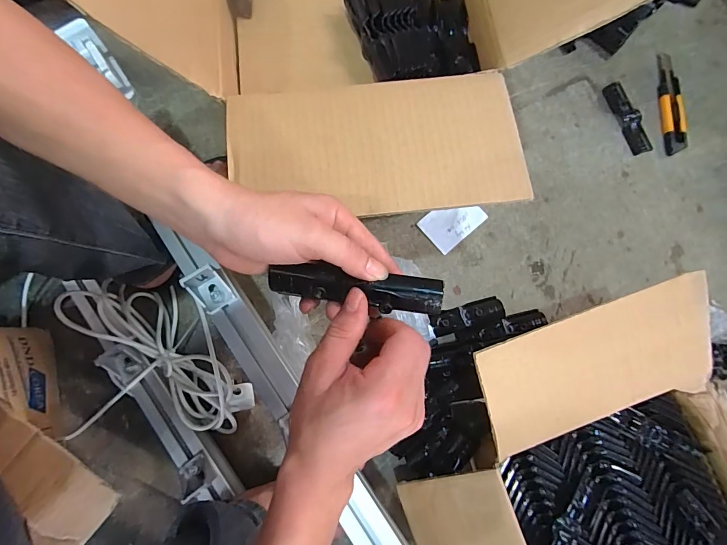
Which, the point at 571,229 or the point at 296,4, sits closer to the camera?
the point at 296,4

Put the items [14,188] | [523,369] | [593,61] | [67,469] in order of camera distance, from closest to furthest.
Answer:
[14,188], [523,369], [67,469], [593,61]

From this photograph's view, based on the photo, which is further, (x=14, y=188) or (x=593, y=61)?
(x=593, y=61)

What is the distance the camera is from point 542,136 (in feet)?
2.175

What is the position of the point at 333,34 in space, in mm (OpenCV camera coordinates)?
(-35, -281, 458)

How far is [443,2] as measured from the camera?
46.4 cm

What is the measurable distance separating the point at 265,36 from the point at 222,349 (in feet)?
1.391

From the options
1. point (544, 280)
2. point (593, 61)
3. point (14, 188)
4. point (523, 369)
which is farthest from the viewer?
point (593, 61)

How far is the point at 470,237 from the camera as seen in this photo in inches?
24.47

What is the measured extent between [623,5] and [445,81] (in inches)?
6.16

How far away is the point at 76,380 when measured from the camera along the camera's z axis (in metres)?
0.572

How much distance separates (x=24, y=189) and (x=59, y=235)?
4.6 cm

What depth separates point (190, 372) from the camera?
0.548 m

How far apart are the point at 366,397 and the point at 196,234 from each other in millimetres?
156

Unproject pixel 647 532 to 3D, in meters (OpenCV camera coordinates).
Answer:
(0.341, 0.312, 0.465)

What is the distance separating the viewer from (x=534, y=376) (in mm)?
404

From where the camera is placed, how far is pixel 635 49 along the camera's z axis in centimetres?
69.4

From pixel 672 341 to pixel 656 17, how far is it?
63.9 centimetres

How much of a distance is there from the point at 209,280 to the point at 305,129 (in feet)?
0.682

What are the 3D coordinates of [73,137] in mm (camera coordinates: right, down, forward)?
(-174, -81, 233)

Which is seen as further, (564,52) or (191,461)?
(564,52)

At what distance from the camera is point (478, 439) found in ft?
1.685

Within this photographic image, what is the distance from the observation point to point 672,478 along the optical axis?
0.476 metres
